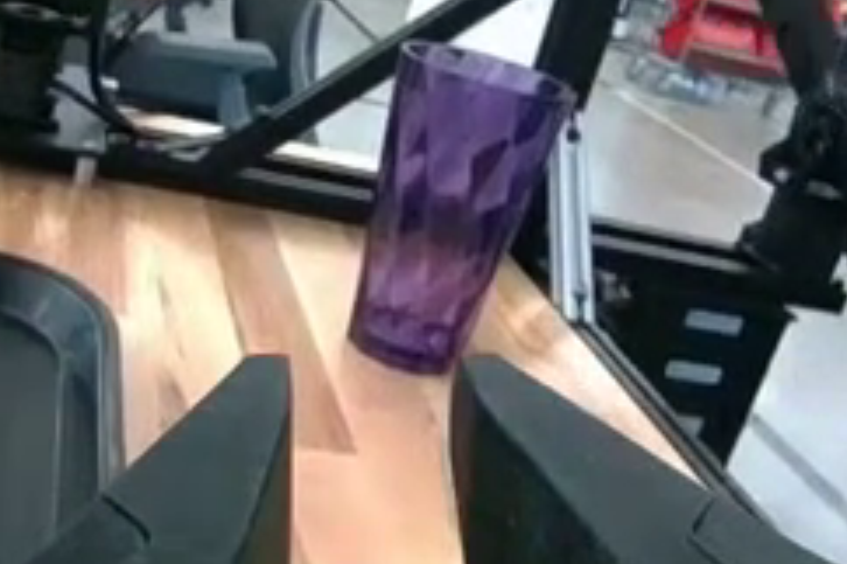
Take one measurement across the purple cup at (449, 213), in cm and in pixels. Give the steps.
True size ≈ 7.4 cm
Edges: (374, 193), (516, 232)
Size in pixels = sqrt((516 - 374)^2 + (232 - 193)^2) = 147 px
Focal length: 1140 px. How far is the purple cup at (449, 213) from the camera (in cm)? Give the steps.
Depth = focal length * true size / size in pixels = 1140 * 7.4 / 147 = 57.4 cm
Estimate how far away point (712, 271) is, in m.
0.801
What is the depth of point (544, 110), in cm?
55.4
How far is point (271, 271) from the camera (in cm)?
66.9
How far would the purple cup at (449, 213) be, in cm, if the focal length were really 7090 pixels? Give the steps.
Depth = focal length * true size / size in pixels = 7090 * 7.4 / 147 = 356.9 cm
